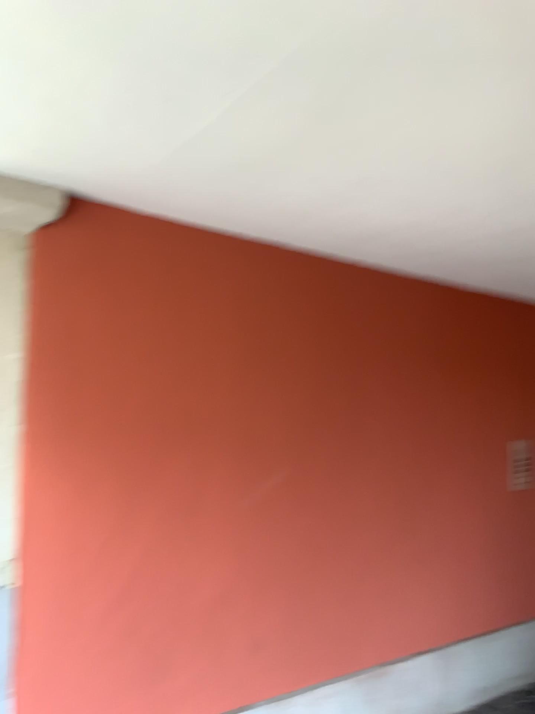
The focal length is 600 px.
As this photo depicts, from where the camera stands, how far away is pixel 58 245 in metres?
1.96

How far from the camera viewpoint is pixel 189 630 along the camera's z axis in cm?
214

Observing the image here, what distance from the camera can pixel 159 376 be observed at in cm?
214

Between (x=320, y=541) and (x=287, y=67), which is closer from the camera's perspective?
(x=287, y=67)

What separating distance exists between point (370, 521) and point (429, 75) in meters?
1.95

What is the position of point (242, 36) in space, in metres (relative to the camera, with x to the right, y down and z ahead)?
(-0.05, -0.60, 1.13)

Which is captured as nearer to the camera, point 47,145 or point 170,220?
point 47,145

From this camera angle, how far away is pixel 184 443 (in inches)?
85.7

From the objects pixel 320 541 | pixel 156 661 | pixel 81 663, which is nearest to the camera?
pixel 81 663

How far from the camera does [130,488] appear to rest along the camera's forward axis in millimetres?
2053

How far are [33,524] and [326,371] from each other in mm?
1295

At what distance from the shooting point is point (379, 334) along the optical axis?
2.76 metres

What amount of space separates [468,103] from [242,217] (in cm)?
97

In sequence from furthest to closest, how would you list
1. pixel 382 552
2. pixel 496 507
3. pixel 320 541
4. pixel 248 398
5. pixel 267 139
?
pixel 496 507
pixel 382 552
pixel 320 541
pixel 248 398
pixel 267 139

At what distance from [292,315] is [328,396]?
388 mm

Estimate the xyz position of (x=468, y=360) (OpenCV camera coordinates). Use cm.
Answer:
(104, 3, 311)

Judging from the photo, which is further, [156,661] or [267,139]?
[156,661]

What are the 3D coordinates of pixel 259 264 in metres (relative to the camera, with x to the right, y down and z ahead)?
(-0.04, -0.36, 2.41)

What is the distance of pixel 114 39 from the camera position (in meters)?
1.15

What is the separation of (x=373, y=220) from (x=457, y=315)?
1.15m

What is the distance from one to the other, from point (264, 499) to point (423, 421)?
97 cm

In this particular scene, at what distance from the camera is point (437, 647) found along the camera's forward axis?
283cm

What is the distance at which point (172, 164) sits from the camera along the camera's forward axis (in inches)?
67.5
